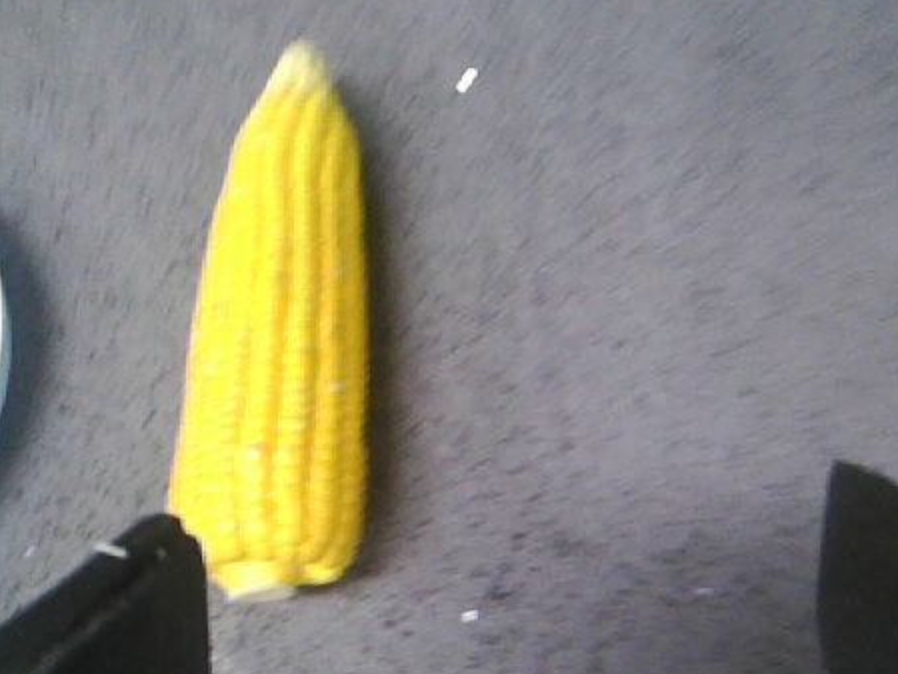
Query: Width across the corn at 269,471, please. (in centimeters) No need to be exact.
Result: It measures about 5 centimeters.
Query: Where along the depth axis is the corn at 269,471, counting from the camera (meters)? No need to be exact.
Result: About 0.25 meters.
